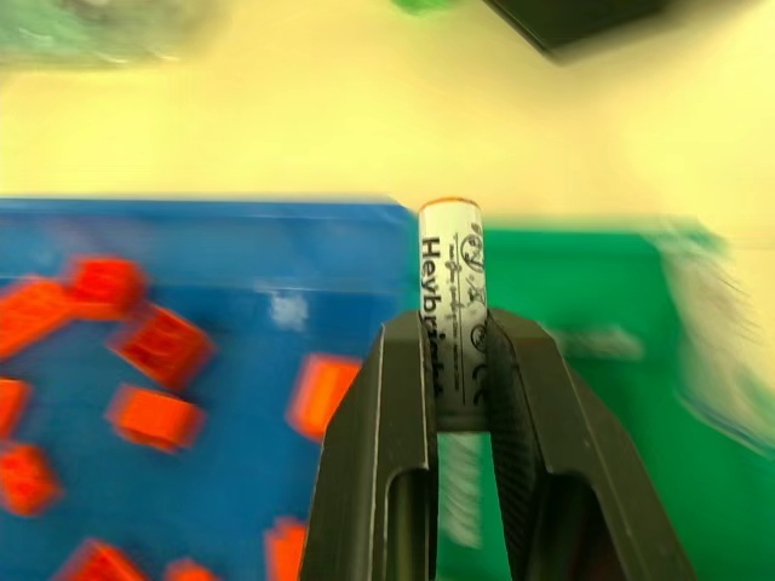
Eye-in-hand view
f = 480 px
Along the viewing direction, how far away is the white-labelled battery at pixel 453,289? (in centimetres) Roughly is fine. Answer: The white-labelled battery at pixel 453,289 sits about 9 cm away.
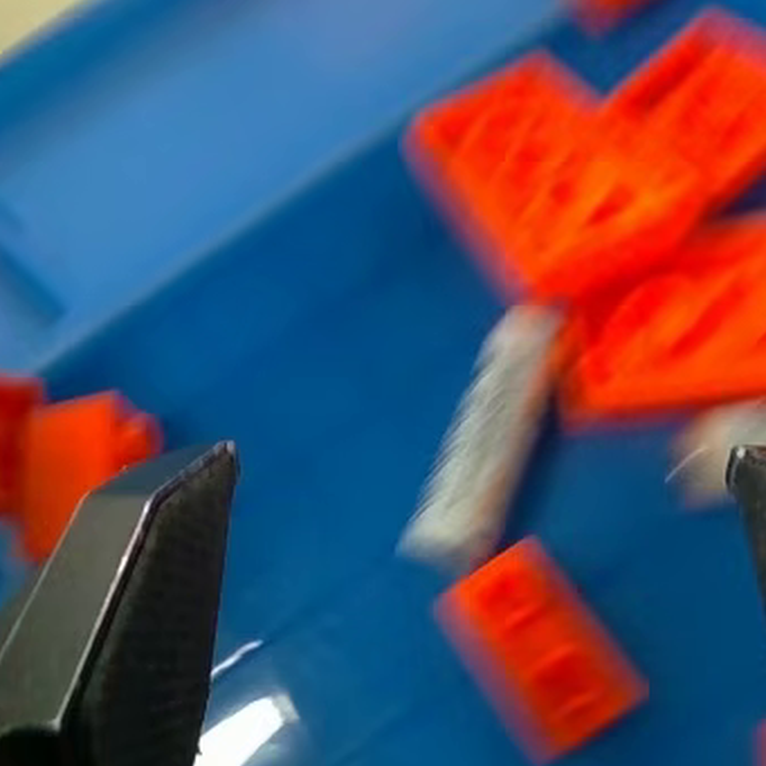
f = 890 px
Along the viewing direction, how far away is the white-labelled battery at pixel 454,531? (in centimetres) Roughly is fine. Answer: The white-labelled battery at pixel 454,531 sits about 15 cm away.
